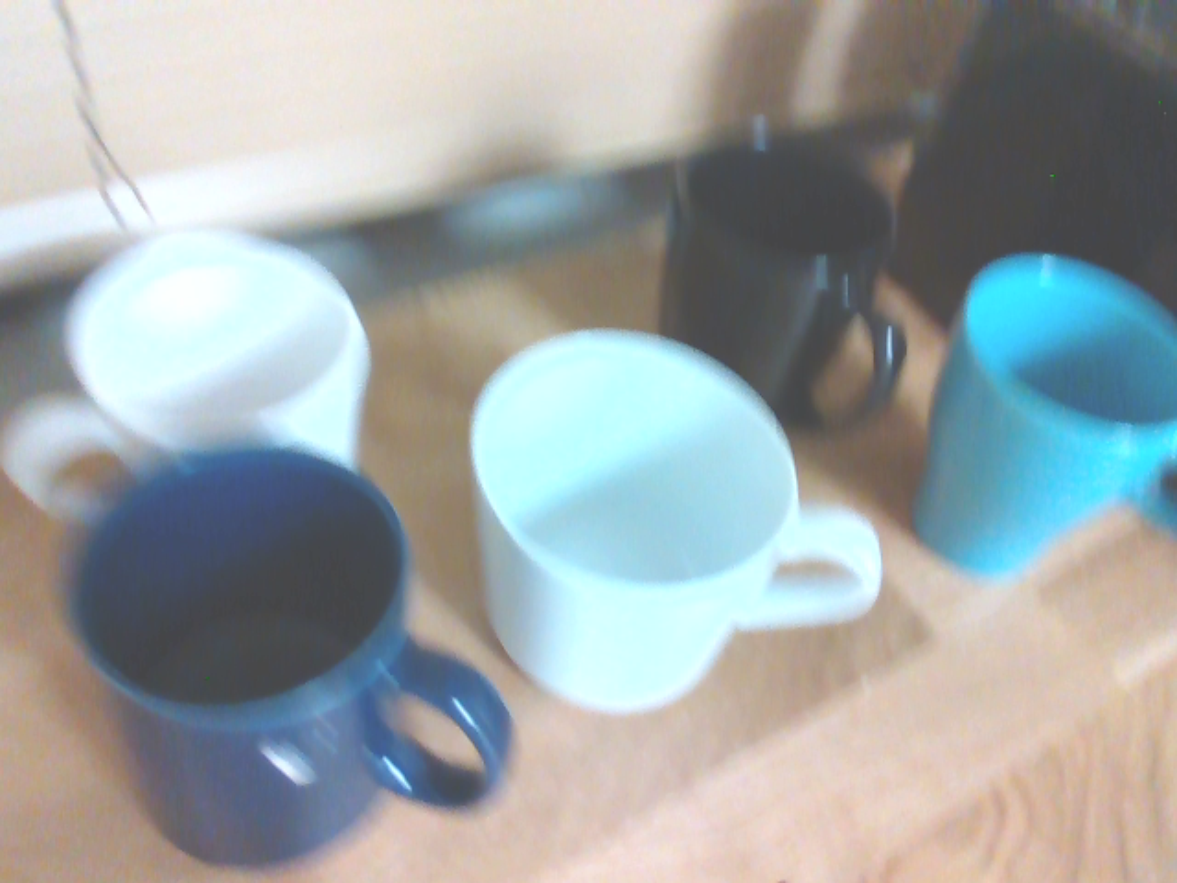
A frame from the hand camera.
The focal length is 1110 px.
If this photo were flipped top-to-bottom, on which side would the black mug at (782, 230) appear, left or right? Right
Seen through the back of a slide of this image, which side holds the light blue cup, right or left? Left
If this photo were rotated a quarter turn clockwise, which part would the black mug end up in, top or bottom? Bottom
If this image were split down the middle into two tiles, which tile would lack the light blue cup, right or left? Left
